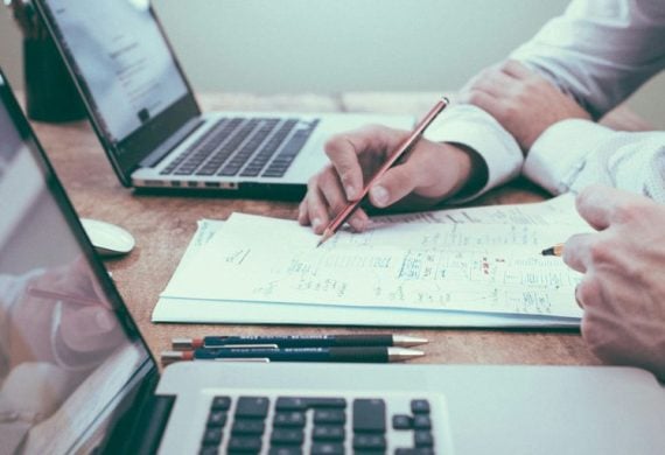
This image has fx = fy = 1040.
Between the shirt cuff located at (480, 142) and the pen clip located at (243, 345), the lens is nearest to the pen clip.
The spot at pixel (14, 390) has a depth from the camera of eighteen inches.
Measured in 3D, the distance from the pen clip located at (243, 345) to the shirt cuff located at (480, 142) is twelve inches.
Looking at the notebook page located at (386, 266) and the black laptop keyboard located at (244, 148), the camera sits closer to the notebook page.
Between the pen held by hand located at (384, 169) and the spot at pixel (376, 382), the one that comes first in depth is the spot at pixel (376, 382).
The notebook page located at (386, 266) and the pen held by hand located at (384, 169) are four inches apart.
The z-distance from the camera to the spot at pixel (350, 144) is twenty-eight inches.
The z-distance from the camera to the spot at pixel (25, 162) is nineteen inches.
